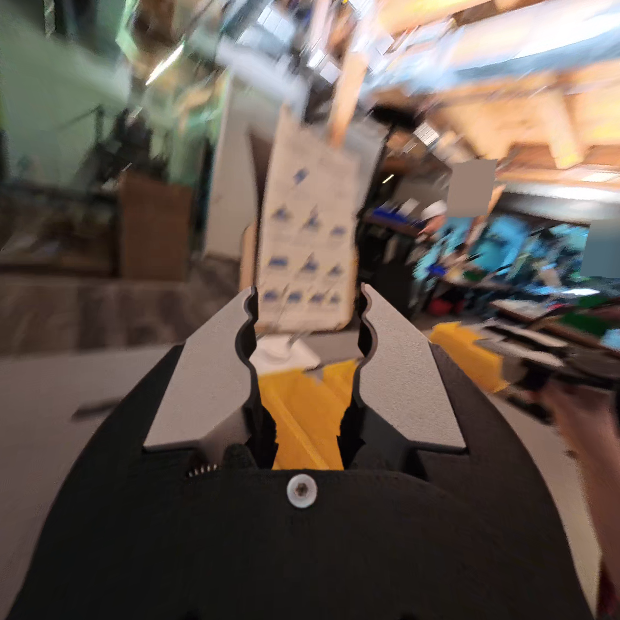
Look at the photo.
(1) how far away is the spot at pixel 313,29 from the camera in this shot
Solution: Close to 257.0 centimeters.
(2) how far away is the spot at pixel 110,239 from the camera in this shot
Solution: Close to 273.3 centimeters.
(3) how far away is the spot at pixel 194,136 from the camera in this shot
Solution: Close to 412.3 centimeters.
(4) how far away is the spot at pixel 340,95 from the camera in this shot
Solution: Close to 282.6 centimeters.
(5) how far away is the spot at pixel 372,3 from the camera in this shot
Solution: Close to 229.0 centimeters.
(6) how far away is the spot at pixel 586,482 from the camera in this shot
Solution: Close to 35.1 centimeters.
